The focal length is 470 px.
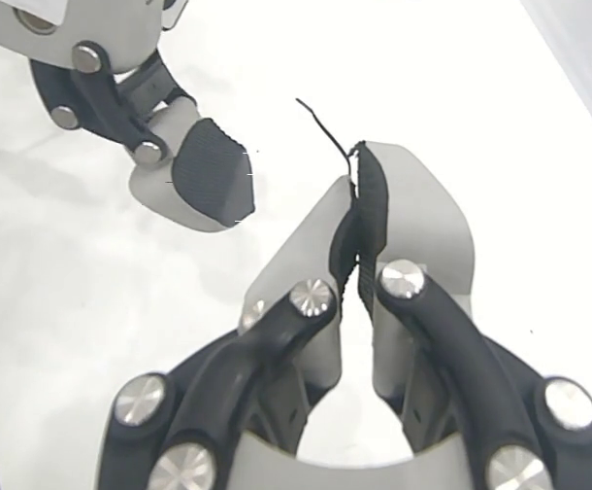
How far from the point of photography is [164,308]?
1.018 ft

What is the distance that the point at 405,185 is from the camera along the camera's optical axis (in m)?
0.10

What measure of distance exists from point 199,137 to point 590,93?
5.289ft

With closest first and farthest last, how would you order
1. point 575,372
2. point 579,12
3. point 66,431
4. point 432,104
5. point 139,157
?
point 139,157 → point 66,431 → point 575,372 → point 432,104 → point 579,12

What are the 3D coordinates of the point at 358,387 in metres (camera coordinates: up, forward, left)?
(-0.097, 0.322, -0.049)

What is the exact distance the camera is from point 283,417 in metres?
0.08

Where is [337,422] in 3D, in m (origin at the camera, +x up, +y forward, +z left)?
(-0.116, 0.314, -0.033)

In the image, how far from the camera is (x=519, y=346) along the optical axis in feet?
1.17

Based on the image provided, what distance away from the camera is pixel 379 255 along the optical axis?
0.10 meters

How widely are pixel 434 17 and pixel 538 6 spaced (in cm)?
132.9

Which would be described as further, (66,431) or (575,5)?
(575,5)

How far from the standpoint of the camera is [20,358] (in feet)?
0.94

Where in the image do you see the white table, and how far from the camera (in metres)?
[564, 294], 0.375 metres

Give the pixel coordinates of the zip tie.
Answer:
(319, 123)

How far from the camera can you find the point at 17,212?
1.005 ft

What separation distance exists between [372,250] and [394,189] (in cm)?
1.6

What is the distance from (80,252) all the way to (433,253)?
0.884 feet

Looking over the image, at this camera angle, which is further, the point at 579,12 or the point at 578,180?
the point at 579,12

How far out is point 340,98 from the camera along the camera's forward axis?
379 millimetres
